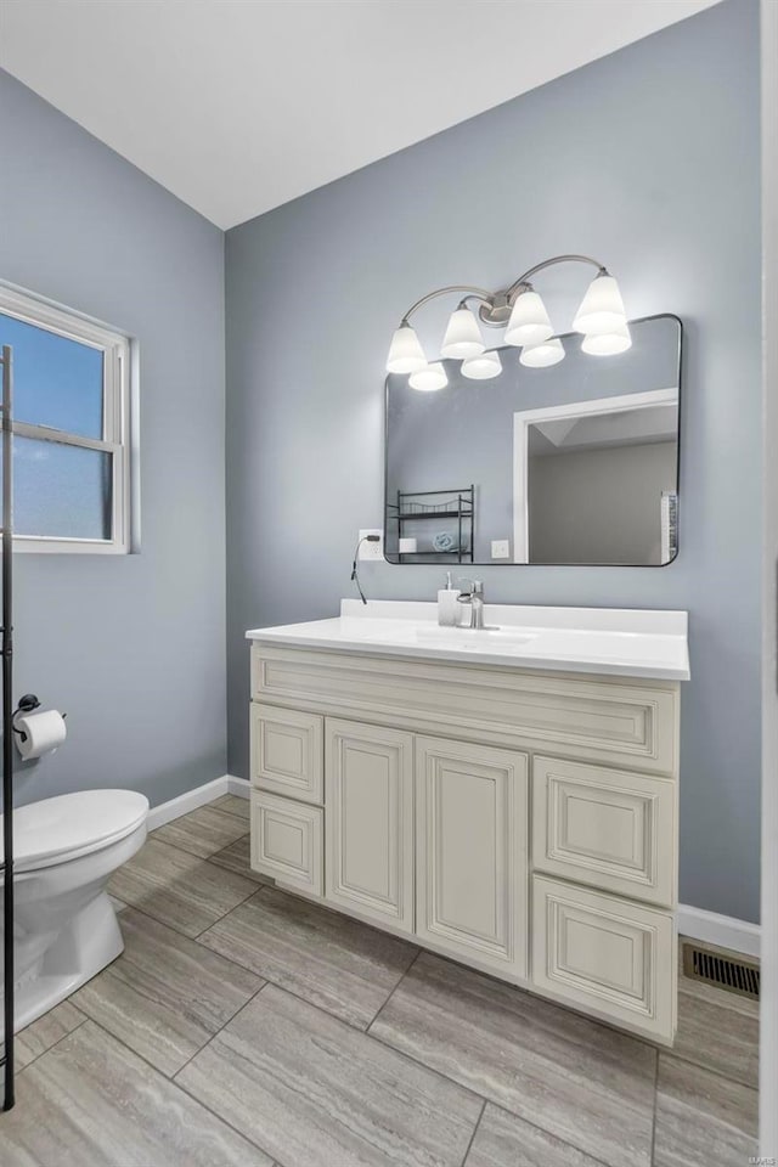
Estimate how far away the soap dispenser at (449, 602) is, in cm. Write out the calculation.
Edges: (449, 571), (448, 627)
True size ≈ 19.4 cm
Size in the image = sqrt((449 - 448)^2 + (627 - 571)^2) = 56 px
Focal length ≈ 540 px
Distance from the camera = focal length * true size / size in the image = 540 * 19.4 / 56 = 187.1 cm
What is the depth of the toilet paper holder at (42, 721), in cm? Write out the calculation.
Edges: (11, 721), (66, 721)
True size ≈ 17.4 cm
Size in the image = 66 - 11 = 55 px
Distance from the camera = focal length * true size / size in the image = 540 * 17.4 / 55 = 170.8 cm
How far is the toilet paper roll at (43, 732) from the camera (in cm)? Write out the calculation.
Edges: (13, 735), (66, 735)
True size ≈ 16.6 cm
Size in the image = 66 - 13 = 53 px
Distance from the camera = focal length * true size / size in the image = 540 * 16.6 / 53 = 169.1 cm
